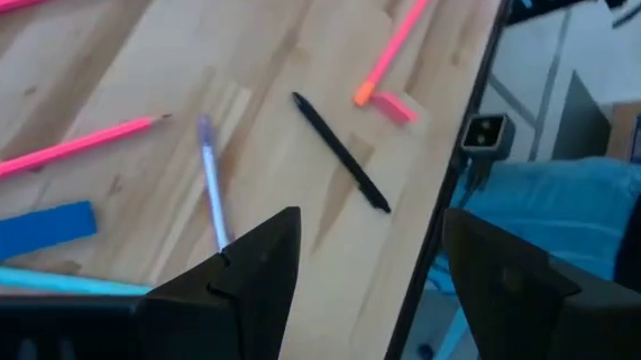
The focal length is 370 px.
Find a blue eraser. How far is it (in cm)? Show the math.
Pixel: (27, 232)
Opposite edges: (33, 212), (42, 246)
Apparent span = sqrt((42 - 33)^2 + (246 - 212)^2) = 35 px
True span ≈ 2.1 cm
Depth = focal length * true span / apparent span = 370 * 2.1 / 35 = 22.2 cm
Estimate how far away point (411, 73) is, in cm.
38.3
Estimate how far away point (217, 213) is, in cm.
26.4
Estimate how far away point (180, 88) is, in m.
0.256
